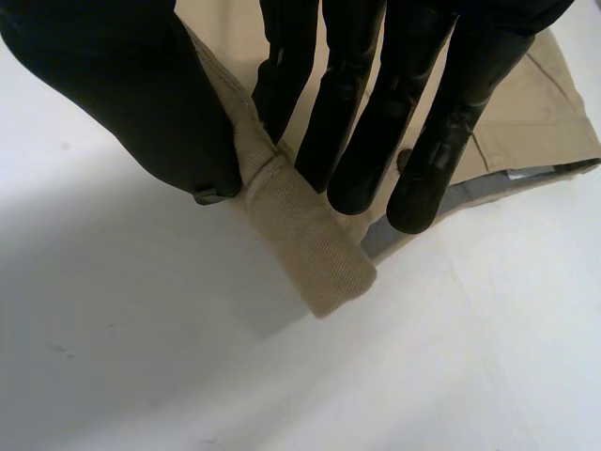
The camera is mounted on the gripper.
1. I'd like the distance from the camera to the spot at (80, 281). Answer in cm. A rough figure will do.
~14 cm
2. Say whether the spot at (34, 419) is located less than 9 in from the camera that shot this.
yes
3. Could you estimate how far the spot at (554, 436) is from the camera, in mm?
~223 mm
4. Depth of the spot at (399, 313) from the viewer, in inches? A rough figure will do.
~8 in
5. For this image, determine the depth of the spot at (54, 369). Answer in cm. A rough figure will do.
~13 cm
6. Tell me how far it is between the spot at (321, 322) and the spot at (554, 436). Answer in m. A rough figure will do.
~0.17 m
